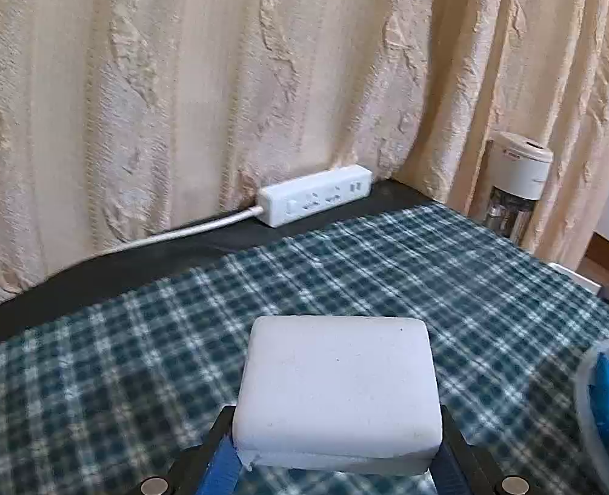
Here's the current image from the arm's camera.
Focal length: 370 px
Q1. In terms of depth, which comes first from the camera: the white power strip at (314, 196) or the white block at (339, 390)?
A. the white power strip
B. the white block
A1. B. the white block

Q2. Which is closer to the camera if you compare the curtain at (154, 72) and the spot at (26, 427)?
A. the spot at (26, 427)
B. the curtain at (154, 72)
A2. A. the spot at (26, 427)

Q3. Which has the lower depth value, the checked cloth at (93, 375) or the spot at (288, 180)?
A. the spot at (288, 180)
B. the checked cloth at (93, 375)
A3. B. the checked cloth at (93, 375)

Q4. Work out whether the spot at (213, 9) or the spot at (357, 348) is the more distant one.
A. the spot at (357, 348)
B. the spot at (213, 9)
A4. B. the spot at (213, 9)

